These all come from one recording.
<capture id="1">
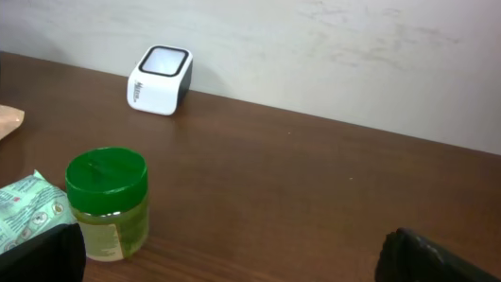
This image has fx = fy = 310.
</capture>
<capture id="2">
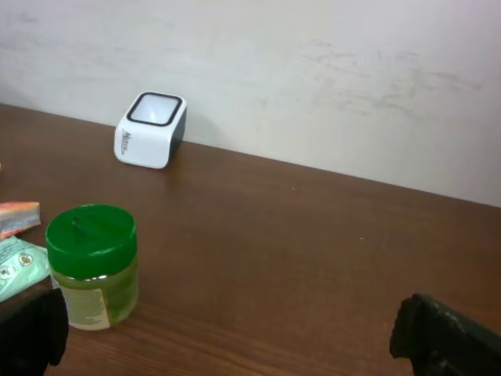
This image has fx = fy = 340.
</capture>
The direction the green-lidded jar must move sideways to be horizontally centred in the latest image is right.
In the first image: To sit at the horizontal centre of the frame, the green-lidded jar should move right.
